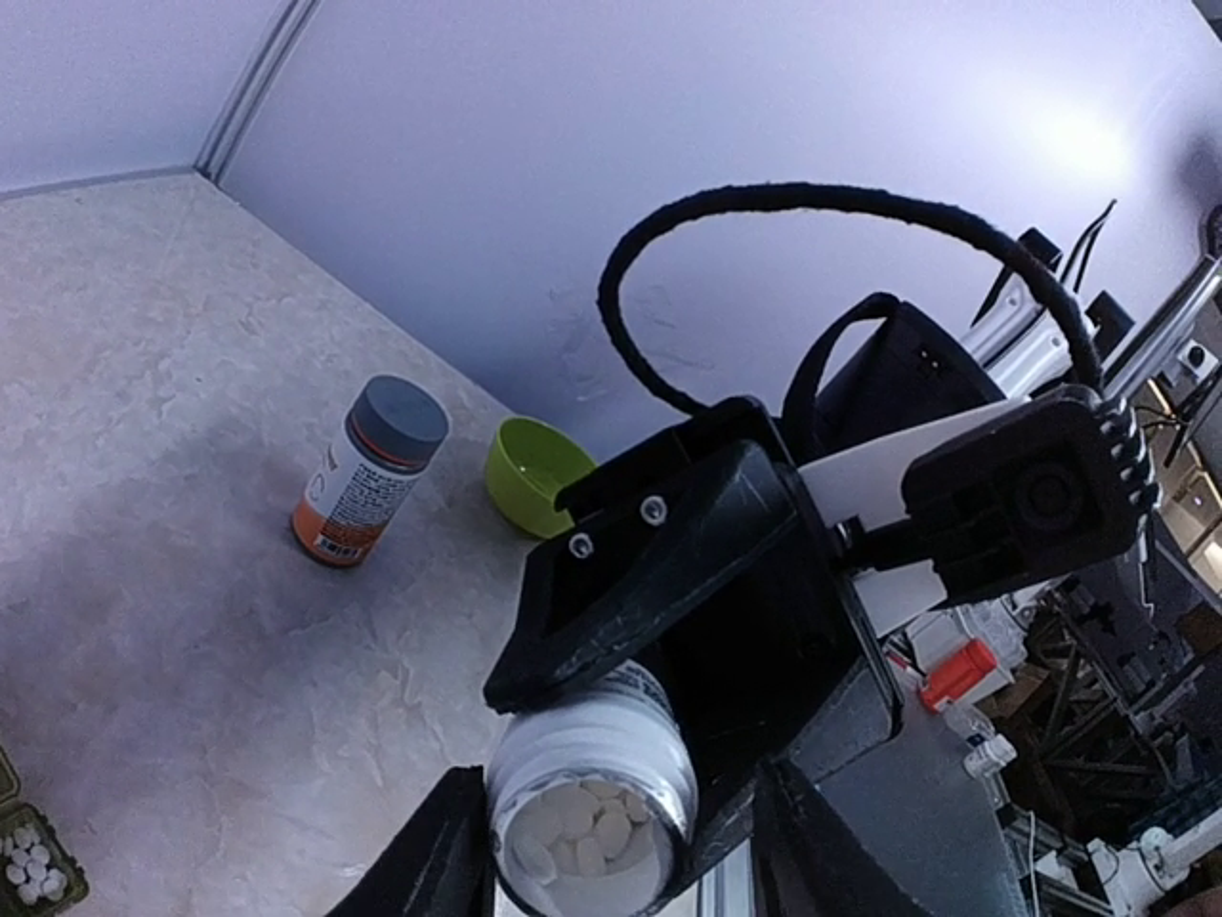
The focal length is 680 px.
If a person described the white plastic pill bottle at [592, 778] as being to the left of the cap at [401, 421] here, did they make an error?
yes
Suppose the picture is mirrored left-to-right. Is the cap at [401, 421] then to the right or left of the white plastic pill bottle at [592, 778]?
right
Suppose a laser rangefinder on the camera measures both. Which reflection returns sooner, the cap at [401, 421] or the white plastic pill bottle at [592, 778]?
the white plastic pill bottle
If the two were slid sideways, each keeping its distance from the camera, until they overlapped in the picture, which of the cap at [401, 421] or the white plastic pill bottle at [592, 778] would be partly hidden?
the cap
